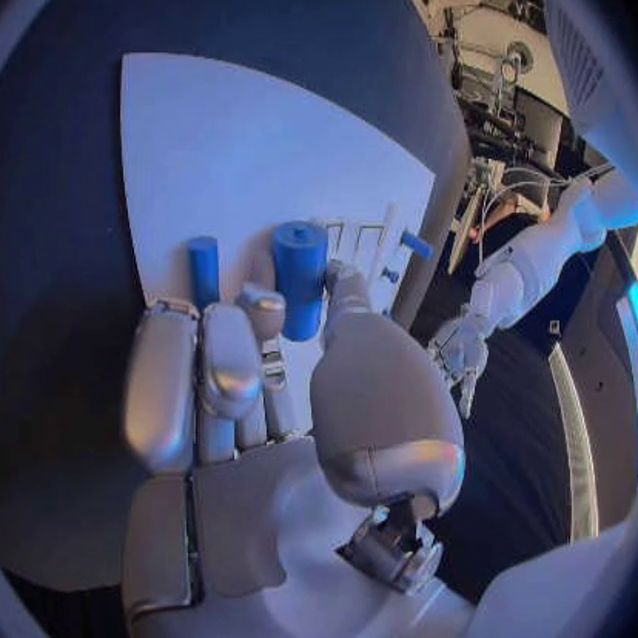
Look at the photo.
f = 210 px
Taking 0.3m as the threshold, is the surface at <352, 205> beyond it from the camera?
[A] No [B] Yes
A
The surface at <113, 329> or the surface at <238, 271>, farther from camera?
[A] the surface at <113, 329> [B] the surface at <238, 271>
B
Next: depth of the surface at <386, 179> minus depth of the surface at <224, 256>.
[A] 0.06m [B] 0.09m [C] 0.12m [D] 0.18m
B
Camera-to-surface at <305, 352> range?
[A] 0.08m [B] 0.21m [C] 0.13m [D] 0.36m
B
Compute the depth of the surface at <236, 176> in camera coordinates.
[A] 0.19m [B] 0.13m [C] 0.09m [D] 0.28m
C
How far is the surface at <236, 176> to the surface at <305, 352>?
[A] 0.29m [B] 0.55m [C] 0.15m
C
